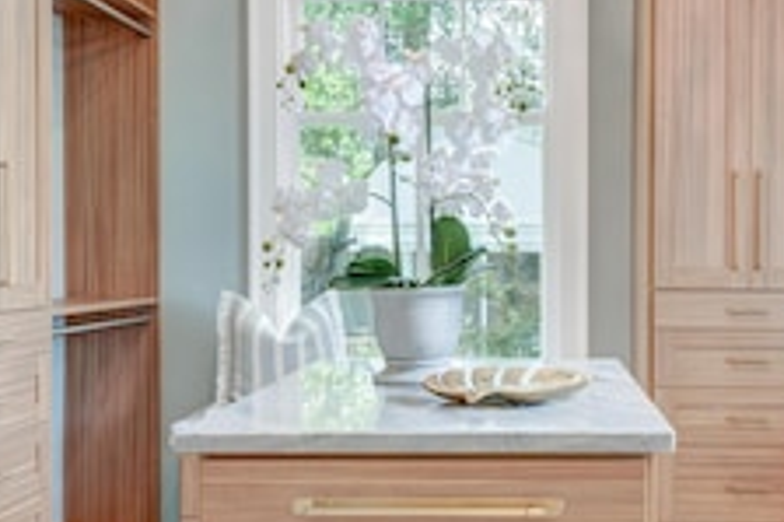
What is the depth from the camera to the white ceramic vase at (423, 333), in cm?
201.5
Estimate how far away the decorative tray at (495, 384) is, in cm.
178.7
